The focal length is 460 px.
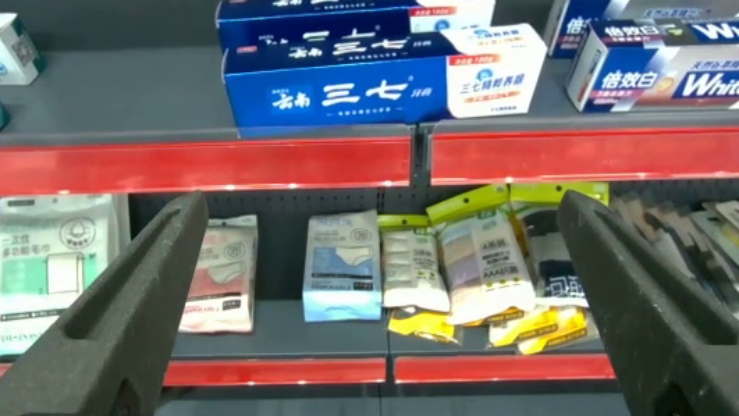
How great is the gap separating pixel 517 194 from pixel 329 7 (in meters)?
0.482

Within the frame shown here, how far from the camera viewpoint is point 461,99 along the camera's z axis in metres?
0.326

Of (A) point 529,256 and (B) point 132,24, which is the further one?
(A) point 529,256

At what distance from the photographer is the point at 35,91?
1.223 ft

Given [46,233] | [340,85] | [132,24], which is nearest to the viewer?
[340,85]

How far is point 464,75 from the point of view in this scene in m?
0.312

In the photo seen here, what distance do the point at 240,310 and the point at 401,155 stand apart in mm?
417

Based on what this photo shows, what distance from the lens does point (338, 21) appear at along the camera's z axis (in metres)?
0.356

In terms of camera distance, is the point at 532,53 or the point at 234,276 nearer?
the point at 532,53

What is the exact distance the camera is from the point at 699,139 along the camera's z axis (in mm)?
356

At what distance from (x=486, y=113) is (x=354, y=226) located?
424 mm

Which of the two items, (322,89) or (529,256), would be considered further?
(529,256)

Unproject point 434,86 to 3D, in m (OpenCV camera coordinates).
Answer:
(0.044, -0.082, 0.315)

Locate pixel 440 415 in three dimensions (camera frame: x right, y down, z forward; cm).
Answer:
(13.9, 41.1, 89.5)

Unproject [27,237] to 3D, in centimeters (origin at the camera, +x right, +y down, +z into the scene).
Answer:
(-51.9, 4.4, 65.7)

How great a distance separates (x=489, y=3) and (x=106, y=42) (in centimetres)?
35.7

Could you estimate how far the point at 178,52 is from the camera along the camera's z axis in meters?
0.420

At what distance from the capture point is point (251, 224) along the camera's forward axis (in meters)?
0.748

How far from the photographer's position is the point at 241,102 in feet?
1.000

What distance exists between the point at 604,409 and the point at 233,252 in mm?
767

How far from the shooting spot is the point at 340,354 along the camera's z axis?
64.1cm

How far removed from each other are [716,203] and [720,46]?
679 mm

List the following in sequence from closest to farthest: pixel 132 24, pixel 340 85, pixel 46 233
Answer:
1. pixel 340 85
2. pixel 132 24
3. pixel 46 233
